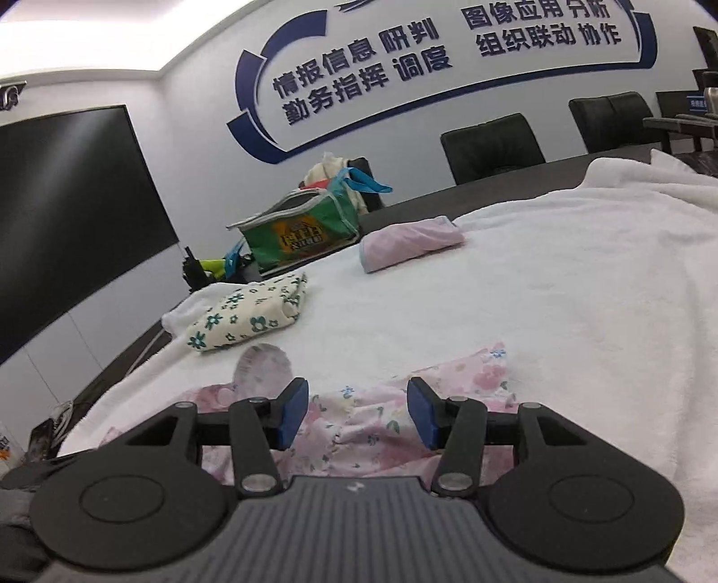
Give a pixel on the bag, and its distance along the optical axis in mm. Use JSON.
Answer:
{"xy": [299, 233], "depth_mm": 794}

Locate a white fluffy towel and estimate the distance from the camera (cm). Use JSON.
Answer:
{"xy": [516, 305], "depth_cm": 29.7}

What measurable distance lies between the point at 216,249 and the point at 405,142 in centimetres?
199.6

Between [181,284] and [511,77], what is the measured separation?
3.233 meters

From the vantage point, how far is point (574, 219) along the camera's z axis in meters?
0.409

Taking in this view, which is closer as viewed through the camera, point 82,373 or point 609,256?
point 609,256

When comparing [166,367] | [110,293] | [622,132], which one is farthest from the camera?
[110,293]

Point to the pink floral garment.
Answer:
(382, 417)

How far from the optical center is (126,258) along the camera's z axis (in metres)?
2.092

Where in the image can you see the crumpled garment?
(404, 417)

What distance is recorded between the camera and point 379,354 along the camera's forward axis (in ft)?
1.053

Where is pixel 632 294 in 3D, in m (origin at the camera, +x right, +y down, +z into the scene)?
(0.247, -0.010, 0.227)

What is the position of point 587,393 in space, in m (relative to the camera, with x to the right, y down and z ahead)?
(0.148, 0.058, 0.176)

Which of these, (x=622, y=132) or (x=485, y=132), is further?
(x=485, y=132)

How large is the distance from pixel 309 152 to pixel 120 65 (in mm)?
2101

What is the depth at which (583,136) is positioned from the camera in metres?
1.176

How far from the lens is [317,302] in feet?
1.674

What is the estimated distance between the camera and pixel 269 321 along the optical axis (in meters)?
0.451

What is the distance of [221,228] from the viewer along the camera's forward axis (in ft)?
10.130

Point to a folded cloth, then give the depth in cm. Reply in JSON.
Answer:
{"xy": [251, 314], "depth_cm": 45.7}

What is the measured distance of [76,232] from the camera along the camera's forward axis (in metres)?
1.674

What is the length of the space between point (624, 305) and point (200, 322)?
1.814ft
